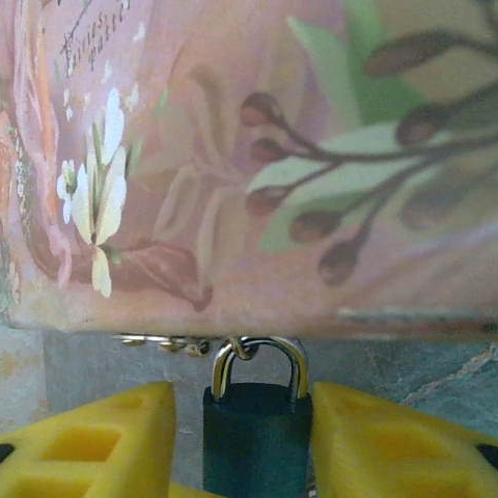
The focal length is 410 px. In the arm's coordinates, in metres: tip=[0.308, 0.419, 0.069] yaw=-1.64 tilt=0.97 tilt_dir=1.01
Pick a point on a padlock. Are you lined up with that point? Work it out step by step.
Padlock: at (256, 424)
Going straight down, the gripper lands at: (243, 398)
Error right in the picture: about 0.006 m
Error up in the picture: about -0.004 m
Picture right, in the arm's axes = (cos(yaw), sin(yaw)) = (cos(-1.64), sin(-1.64)) = (-0.069, -0.998)
Picture up, in the arm's axes = (-sin(yaw), cos(yaw)) = (0.998, -0.069)
Move = error right * picture right + error up * picture up = 0.006 * (-0.069, -0.998) + (-0.004) * (0.998, -0.069) = (-0.004, -0.006) m
Target = tip + move = (0.308, 0.419) + (-0.004, -0.006) = (0.304, 0.413) m
Distance to move = sqrt((-0.004)^2 + (-0.006)^2) = 0.007 m
Lined up (within 0.02 m)? 0.007 < 0.02, so yes
